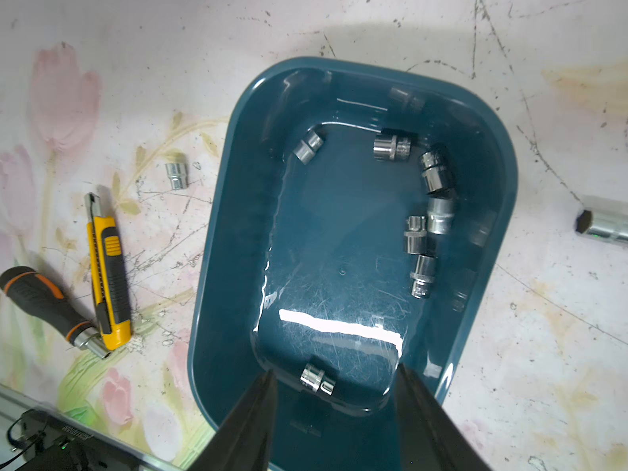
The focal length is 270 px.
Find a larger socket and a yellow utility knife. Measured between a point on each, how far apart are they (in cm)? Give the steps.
Larger socket: at (610, 226), depth ≈ 15.8 cm
Yellow utility knife: at (108, 272), depth ≈ 28.0 cm
Offset across the image ≈ 40.2 cm
Depth offset = 28.0 - 15.8 = 12.2 cm
Straight-line distance = √(offset across the image² + depth offset²) = √(40.2² + 12.2²) = 42.0 cm
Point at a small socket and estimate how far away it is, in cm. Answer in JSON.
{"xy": [176, 175], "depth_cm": 24.9}
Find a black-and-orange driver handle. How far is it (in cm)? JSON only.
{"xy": [45, 305], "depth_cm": 30.2}
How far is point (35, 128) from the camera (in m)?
0.313
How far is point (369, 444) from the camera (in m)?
0.206
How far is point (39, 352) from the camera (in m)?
0.355
